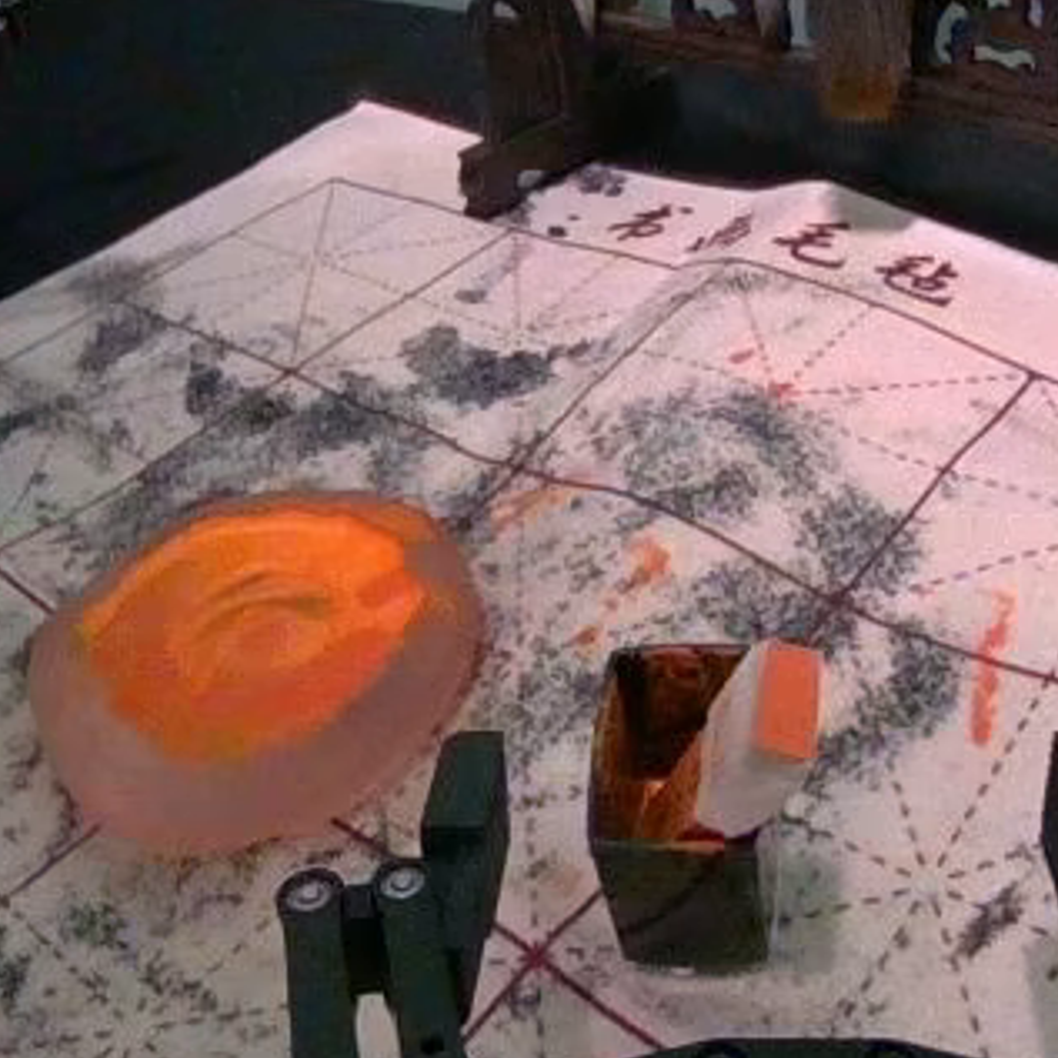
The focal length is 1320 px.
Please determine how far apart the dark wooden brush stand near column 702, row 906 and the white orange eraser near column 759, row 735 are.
They're about 4.4 cm apart.
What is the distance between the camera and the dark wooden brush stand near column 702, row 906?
Roughly 20.5 cm.
